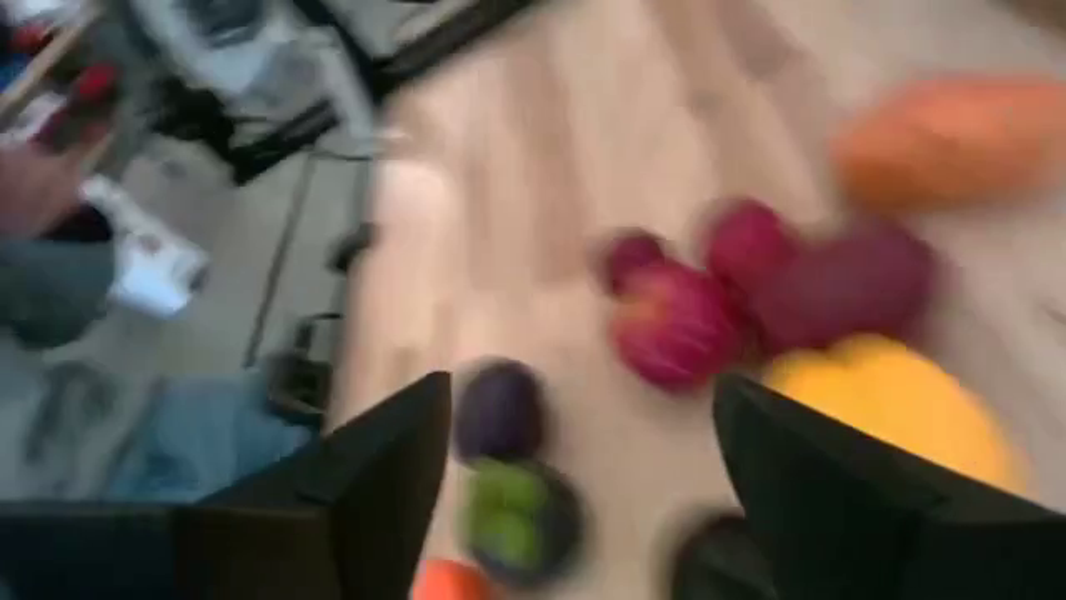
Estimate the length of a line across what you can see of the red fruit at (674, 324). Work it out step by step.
Real span ≈ 5.8 cm
Edges: (623, 361), (724, 289)
Span in pixels = √((724 - 623)² + (361 - 289)²) = 124 px
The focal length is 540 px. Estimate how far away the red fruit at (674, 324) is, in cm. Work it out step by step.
Distance = focal length × real span / span in pixels = 540 × 5.8 / 124 = 25.3 cm
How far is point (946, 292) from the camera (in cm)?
24.7
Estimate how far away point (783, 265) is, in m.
0.229
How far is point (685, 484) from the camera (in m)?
0.258
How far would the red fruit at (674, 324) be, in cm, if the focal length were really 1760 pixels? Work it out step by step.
Distance = focal length × real span / span in pixels = 1760 × 5.8 / 124 = 82.3 cm
